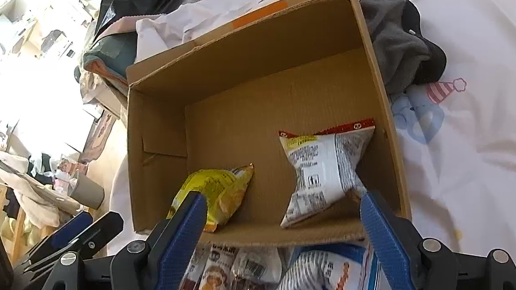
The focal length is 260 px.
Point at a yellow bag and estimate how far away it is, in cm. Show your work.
Position in the image: (222, 188)
Endpoints: (184, 181), (240, 203)
Span in the image = √((240 − 184)² + (203 − 181)²) = 60 px
Real span ≈ 6.9 cm
Distance = focal length × real span / span in the image = 260 × 6.9 / 60 = 29.9 cm
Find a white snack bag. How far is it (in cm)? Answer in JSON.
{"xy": [325, 159], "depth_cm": 20.8}
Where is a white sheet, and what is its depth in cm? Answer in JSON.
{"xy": [493, 146], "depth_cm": 19.2}
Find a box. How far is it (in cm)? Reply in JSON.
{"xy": [294, 66], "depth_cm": 30.3}
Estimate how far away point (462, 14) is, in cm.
26.9
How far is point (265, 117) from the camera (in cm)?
31.0
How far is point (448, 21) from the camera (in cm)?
28.0
